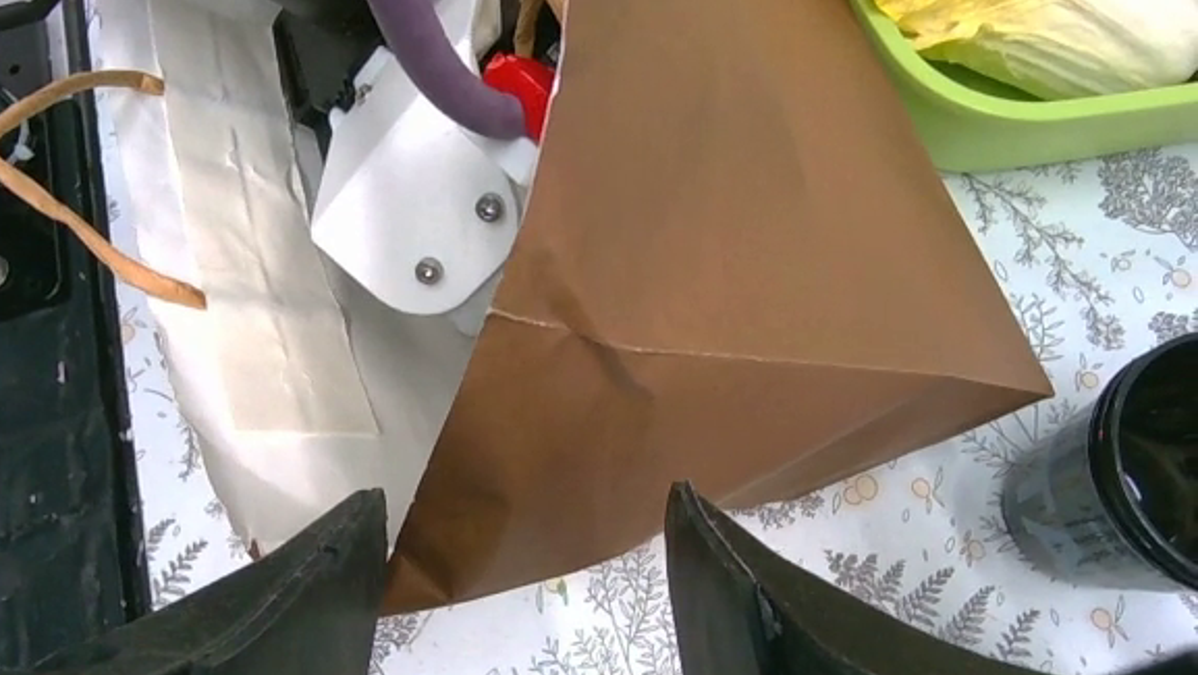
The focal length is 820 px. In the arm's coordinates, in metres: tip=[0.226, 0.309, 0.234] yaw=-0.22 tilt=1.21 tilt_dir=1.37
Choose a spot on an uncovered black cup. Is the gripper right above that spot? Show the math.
Uncovered black cup: pixel (1099, 503)
Where the gripper would land: (561, 615)
Offset right in the picture ≈ 0.180 m
Offset up in the picture ≈ 0.027 m
Picture right, in the arm's axes = (cos(yaw), sin(yaw)) = (cos(-0.22), sin(-0.22)) = (0.976, -0.218)
Picture up, in the arm's axes = (-sin(yaw), cos(yaw)) = (0.218, 0.976)
Move = offset right × picture right + offset up × picture up = 0.180 × (0.976, -0.218) + 0.027 × (0.218, 0.976) = (0.182, -0.013) m
New position = tip + move = (0.226, 0.309) + (0.182, -0.013) = (0.408, 0.296) m
Length of the move = √(0.182² + (-0.013)²) = 0.182 m
Lined up (within 0.02 m)? 0.182 ≥ 0.02, so no
